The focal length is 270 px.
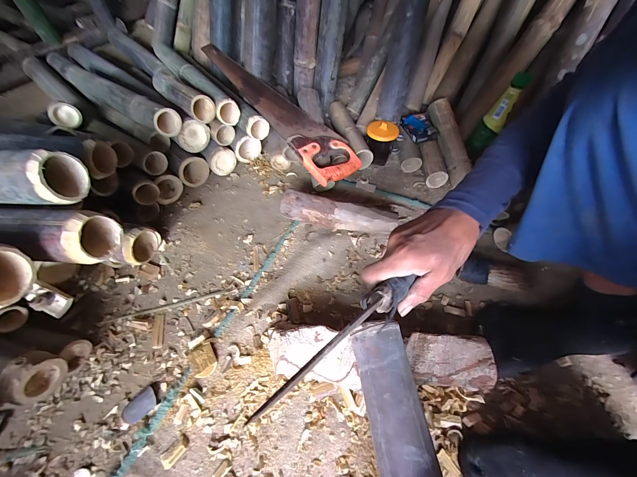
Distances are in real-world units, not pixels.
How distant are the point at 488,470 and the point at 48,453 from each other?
0.618 meters

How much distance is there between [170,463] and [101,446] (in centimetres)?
11.4

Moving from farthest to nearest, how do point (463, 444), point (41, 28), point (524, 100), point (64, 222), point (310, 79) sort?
point (41, 28), point (310, 79), point (524, 100), point (463, 444), point (64, 222)

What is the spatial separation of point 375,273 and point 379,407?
16.8 centimetres

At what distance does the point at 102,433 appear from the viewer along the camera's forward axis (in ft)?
1.321

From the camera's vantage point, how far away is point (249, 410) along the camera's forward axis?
1.359 feet

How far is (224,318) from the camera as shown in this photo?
0.498 metres

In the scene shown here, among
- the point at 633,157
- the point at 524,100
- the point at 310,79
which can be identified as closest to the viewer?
the point at 633,157

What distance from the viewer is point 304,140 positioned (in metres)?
0.609

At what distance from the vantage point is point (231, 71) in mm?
637

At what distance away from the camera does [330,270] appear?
54.7 centimetres

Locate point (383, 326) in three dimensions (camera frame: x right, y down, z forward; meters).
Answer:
(0.088, 0.119, 0.366)

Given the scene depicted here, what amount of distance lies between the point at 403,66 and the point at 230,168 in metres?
0.495

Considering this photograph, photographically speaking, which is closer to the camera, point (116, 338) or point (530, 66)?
point (116, 338)

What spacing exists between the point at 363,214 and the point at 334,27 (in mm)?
525

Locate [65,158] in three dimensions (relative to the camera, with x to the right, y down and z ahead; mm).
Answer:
(-304, -96, 323)

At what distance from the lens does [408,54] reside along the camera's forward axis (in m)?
0.646

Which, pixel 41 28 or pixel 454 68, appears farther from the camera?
pixel 41 28

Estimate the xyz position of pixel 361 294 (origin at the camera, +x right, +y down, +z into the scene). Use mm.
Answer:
(83, 108, 520)

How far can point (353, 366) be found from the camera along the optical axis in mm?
393

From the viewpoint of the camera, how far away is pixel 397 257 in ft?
0.962

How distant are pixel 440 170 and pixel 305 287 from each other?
0.415m

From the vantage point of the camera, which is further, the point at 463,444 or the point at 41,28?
the point at 41,28
